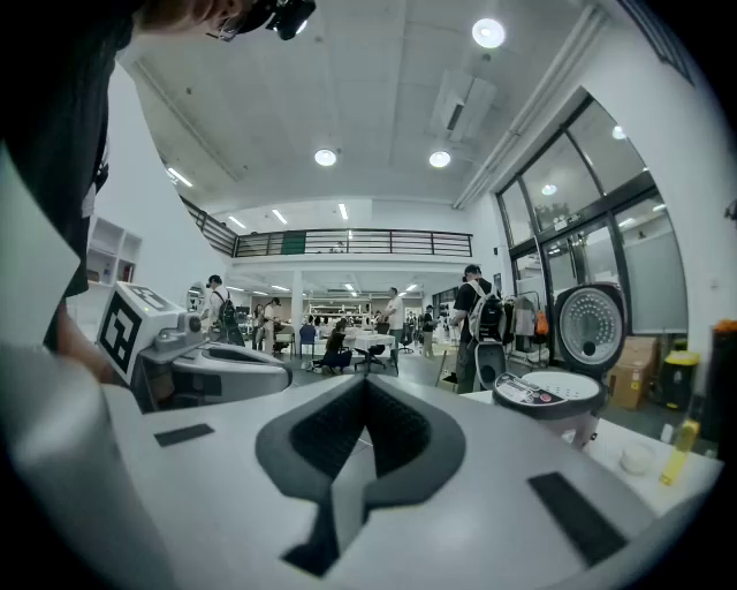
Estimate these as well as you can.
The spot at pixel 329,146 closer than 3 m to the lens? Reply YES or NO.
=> NO
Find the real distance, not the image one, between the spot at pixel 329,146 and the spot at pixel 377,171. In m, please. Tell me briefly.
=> Somewhere around 1.51 m.
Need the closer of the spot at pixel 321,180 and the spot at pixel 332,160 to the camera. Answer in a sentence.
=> The closer one is the spot at pixel 332,160.
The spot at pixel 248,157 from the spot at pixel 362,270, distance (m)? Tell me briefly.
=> Roughly 4.68 m in a straight line.
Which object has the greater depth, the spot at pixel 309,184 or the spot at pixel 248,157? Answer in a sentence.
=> The spot at pixel 309,184, it's more distant.
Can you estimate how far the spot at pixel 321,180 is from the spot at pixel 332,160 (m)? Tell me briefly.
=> Approximately 1.31 m.
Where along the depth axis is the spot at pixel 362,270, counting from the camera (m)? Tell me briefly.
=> 4.77 m.
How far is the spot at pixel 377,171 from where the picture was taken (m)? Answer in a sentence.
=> The camera is 4.49 m from the spot at pixel 377,171.
